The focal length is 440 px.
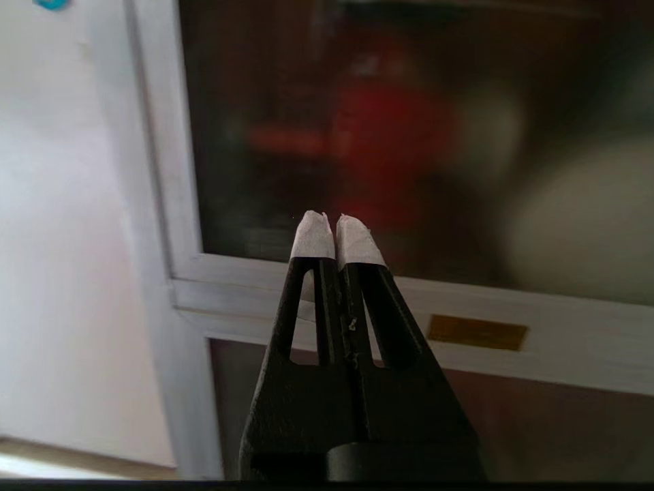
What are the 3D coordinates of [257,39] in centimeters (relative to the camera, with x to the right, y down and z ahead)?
(-5.2, -15.5, 32.8)

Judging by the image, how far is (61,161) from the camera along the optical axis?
0.631 metres

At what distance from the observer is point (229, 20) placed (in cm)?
32.3

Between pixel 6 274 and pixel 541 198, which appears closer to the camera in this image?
pixel 541 198

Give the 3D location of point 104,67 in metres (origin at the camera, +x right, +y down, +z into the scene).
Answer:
(-0.174, -0.139, 0.332)

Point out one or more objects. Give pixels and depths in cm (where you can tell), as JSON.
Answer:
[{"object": "door", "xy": [402, 136], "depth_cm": 36.0}, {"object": "blue lock", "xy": [52, 4]}]

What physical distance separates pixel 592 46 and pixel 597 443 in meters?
0.413

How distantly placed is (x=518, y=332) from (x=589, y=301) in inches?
2.63

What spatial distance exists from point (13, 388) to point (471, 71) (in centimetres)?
112.1

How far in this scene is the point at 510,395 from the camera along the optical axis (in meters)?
0.476

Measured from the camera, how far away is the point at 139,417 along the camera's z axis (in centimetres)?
95.3

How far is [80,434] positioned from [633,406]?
1103 mm

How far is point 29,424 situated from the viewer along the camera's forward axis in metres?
1.023

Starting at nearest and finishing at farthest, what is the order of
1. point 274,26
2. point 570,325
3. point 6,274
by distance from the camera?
point 274,26, point 570,325, point 6,274

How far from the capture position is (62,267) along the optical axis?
0.741 metres

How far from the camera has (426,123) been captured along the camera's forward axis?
13.95 inches

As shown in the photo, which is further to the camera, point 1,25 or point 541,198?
point 1,25

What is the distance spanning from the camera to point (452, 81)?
0.338 metres
